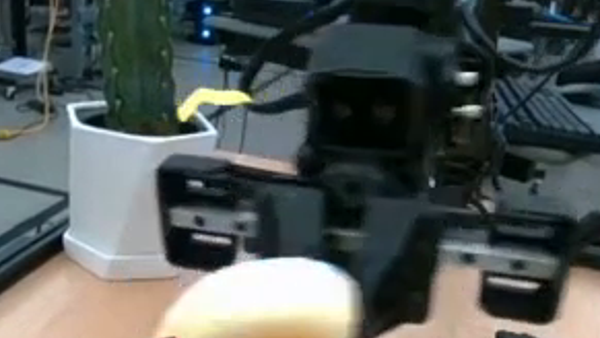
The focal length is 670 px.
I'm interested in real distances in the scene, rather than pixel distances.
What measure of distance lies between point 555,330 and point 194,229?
17.09 inches

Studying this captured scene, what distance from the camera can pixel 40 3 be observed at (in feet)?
15.388

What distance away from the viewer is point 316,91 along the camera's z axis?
0.288 metres

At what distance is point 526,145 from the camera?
990 mm

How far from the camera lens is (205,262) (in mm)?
320

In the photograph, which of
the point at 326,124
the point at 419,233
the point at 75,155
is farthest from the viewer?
the point at 75,155

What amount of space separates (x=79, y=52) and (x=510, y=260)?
4.887 metres

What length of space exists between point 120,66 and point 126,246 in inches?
6.21

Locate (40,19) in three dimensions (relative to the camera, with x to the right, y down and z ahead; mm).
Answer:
(-1826, -1040, 4714)

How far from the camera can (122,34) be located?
0.573 meters

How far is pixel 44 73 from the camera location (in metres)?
4.136

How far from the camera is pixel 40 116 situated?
3.867m

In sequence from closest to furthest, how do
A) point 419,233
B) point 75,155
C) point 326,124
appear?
point 419,233 → point 326,124 → point 75,155

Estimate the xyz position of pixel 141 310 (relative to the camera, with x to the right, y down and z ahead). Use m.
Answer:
(-0.136, 0.121, 0.558)

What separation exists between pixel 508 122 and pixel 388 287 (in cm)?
79.2

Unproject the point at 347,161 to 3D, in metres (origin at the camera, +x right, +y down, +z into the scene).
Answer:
(0.021, -0.003, 0.301)

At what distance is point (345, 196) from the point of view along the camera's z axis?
290mm

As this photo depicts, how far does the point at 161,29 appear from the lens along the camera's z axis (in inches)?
22.97

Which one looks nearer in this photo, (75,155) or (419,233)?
(419,233)

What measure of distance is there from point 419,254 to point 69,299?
1.279 ft

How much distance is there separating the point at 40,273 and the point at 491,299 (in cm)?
44.1

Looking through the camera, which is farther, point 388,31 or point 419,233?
point 388,31
